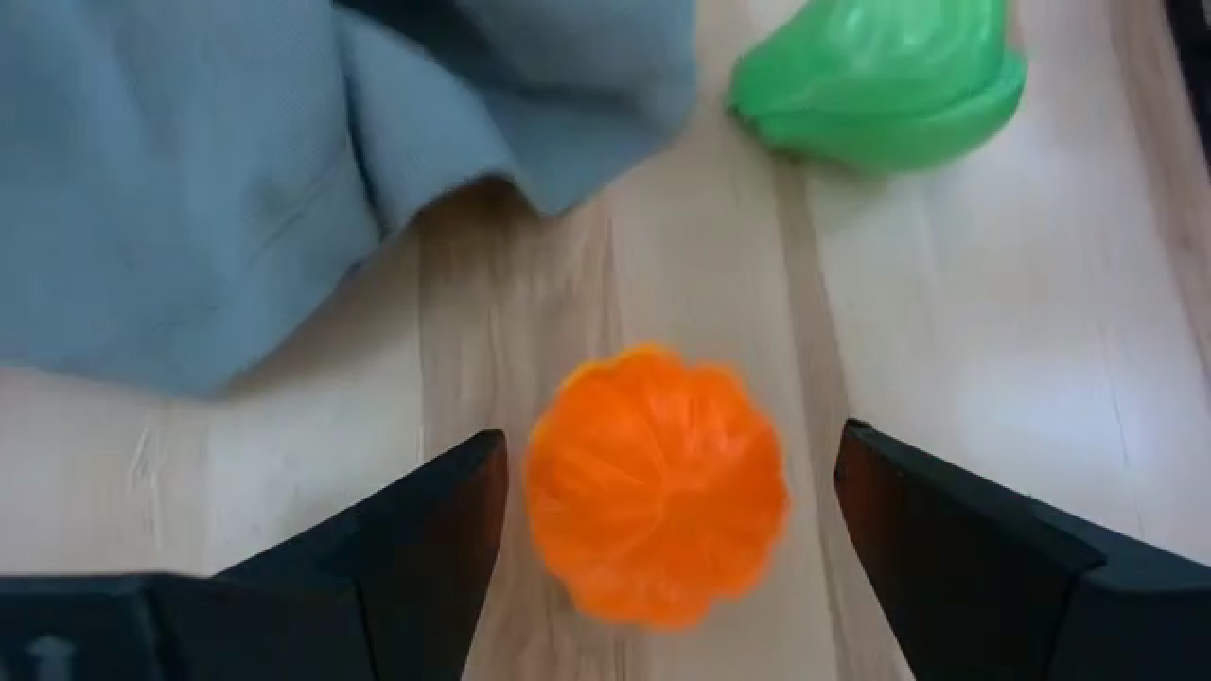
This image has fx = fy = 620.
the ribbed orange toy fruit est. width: 5 cm
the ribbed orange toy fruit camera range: 10 cm
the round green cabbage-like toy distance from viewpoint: 13 cm
